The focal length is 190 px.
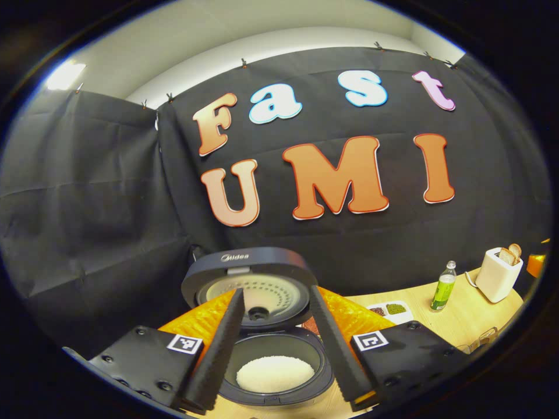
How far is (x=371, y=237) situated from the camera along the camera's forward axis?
2.046ft

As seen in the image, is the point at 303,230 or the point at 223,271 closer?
the point at 223,271

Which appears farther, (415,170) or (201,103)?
(201,103)

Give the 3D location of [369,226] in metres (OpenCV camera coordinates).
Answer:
(0.329, 0.068, 0.621)

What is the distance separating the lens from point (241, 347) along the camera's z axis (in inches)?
11.43

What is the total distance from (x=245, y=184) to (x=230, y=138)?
266mm

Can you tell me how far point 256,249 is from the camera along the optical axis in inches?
10.31

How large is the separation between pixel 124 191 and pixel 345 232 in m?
0.962

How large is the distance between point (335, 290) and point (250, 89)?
1129 mm

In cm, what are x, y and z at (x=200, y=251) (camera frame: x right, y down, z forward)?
(-44.7, 26.9, 96.6)

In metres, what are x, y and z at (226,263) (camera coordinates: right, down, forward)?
(-0.072, 0.084, 0.237)

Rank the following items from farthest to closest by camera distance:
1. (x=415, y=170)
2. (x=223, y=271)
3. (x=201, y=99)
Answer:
1. (x=201, y=99)
2. (x=415, y=170)
3. (x=223, y=271)

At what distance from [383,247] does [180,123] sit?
1267 mm

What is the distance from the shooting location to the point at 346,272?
674 millimetres

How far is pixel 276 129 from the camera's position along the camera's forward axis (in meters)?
0.706

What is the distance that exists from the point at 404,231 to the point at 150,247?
107.5 cm

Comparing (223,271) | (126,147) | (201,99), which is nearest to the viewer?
(223,271)

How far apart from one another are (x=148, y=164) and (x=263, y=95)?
72.0 centimetres

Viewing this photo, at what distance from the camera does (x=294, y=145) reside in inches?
26.80

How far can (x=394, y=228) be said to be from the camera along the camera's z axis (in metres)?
0.591

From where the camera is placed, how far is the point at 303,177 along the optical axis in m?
0.678

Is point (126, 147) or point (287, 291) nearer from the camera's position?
point (287, 291)

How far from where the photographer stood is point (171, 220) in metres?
0.875
